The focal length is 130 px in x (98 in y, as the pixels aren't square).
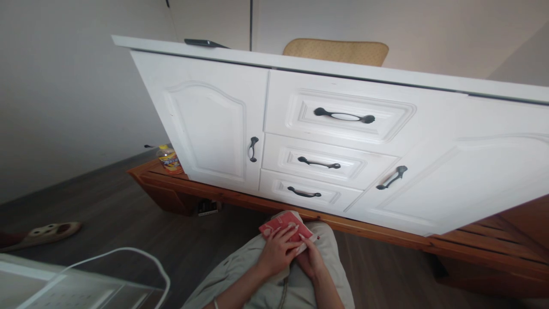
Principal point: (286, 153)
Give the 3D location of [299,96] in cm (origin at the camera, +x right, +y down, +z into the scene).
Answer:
(3.1, -17.7, 31.4)

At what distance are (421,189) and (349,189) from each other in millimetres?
216

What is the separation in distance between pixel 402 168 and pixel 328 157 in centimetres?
21.6

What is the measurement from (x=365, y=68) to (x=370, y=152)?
0.260m

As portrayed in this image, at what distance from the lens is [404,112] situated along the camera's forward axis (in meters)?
0.288

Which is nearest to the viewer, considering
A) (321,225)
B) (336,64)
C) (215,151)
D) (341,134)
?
(336,64)

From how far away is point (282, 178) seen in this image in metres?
0.545

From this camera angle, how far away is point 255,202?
0.657m

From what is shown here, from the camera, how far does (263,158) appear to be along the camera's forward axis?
1.626 feet

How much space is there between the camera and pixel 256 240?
0.467 m

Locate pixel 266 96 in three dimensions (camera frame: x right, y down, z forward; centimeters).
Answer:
(-4.9, -18.8, 33.8)

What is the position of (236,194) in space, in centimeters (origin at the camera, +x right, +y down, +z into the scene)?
(-25.4, 29.2, 68.9)

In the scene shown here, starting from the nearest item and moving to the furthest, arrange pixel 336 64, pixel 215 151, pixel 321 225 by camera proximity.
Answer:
pixel 336 64 → pixel 215 151 → pixel 321 225

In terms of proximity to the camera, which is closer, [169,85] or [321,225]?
[169,85]

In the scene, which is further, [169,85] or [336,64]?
[169,85]

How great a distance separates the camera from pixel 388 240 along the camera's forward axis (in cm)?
64.2

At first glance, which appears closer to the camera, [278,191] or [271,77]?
[271,77]

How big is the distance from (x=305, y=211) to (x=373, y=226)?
0.336 meters

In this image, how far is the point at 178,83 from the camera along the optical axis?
375mm

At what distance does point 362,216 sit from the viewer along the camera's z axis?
60.8cm

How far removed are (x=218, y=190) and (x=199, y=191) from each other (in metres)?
0.116

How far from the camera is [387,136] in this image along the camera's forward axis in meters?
0.330

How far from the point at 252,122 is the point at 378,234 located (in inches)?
34.11
